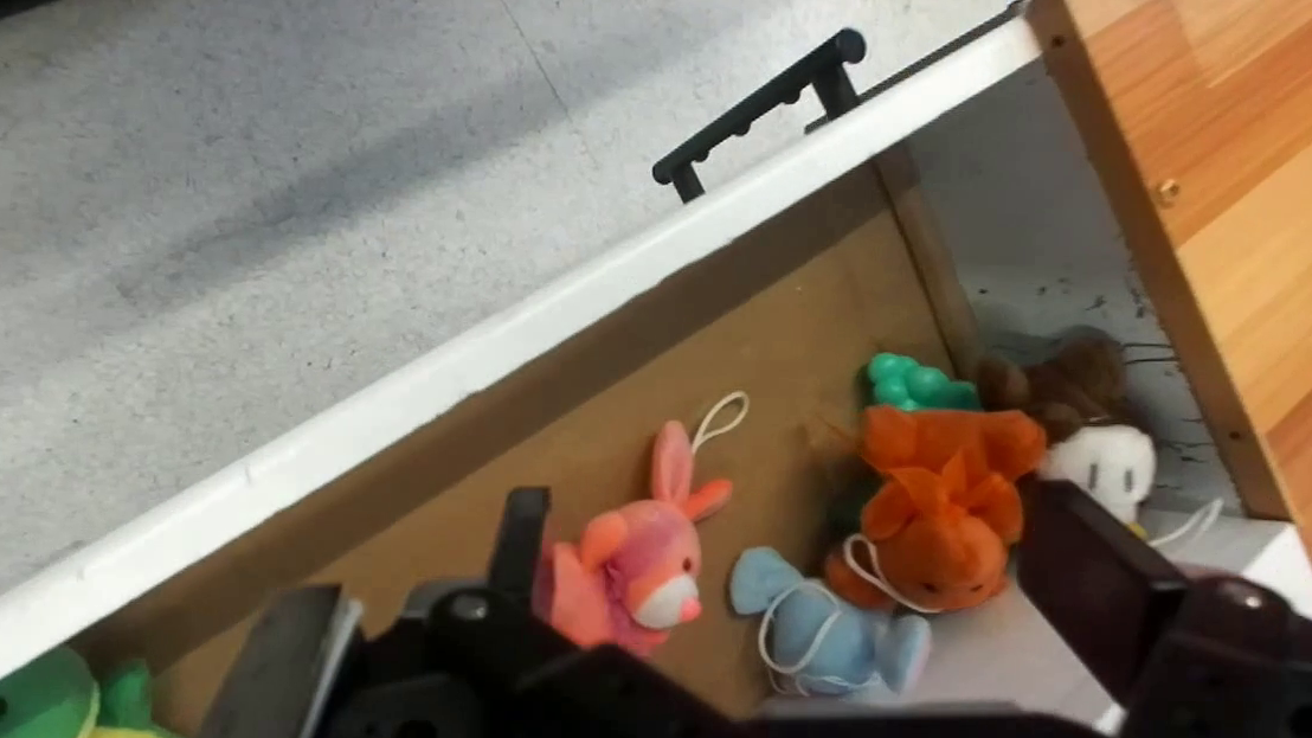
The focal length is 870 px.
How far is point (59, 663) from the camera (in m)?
0.185
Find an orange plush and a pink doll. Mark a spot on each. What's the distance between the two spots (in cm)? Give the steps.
Orange plush: pixel (943, 517), depth: about 25.2 cm
Pink doll: pixel (616, 584), depth: about 24.0 cm
Difference in the image plane: about 9.6 cm
Depth difference = 25.2 - 24.0 = 1.2 cm
Total distance = sqrt(difference in the image plane^2 + depth difference^2) = sqrt(9.6^2 + 1.2^2) = 9.7 cm
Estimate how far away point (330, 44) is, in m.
0.691
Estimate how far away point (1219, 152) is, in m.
0.229
